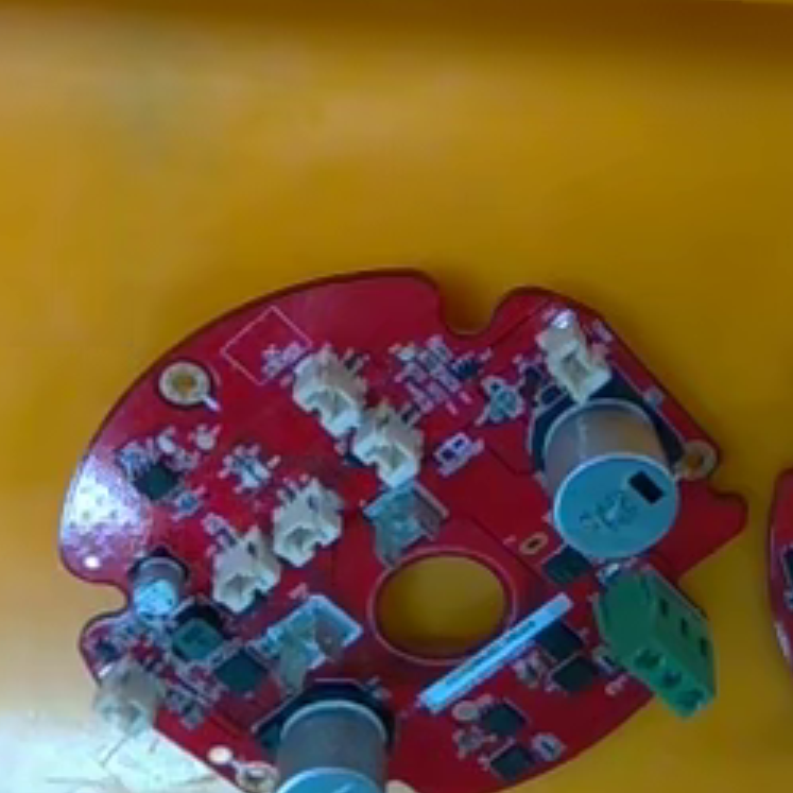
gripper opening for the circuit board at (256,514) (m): 0.092
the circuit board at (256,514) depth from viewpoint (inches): 6.9
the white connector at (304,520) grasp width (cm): 1.1
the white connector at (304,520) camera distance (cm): 16.9
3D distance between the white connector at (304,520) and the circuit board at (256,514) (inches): 0.4
